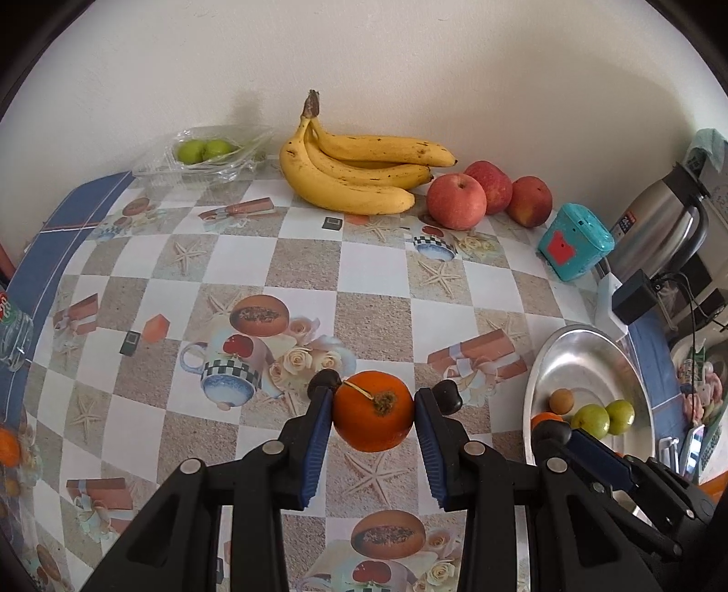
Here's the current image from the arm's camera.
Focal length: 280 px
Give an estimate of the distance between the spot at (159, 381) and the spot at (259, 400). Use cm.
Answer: 9.3
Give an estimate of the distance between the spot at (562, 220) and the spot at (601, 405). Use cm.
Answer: 23.5
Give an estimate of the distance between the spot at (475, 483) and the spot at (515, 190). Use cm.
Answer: 40.5
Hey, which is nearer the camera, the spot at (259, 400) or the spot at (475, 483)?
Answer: spot at (475, 483)
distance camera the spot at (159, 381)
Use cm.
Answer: 18.1
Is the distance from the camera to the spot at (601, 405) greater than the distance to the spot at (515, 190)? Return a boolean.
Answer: false
